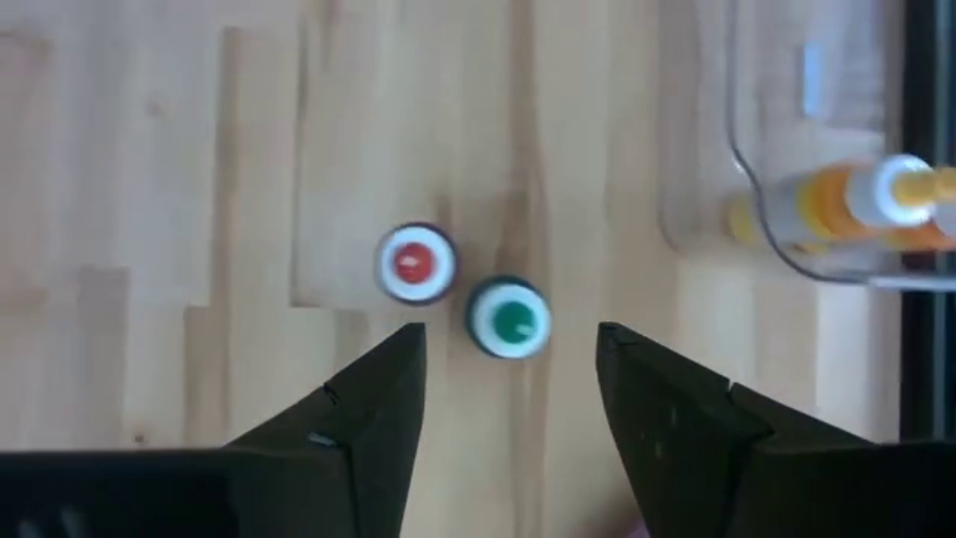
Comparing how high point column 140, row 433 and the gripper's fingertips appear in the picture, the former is lower.
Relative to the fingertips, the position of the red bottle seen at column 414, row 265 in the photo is higher.
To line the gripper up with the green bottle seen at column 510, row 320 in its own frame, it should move 2 mm to the right and 24 mm down.
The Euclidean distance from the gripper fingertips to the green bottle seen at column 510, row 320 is 68 mm.
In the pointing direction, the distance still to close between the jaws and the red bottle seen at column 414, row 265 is 69 mm.
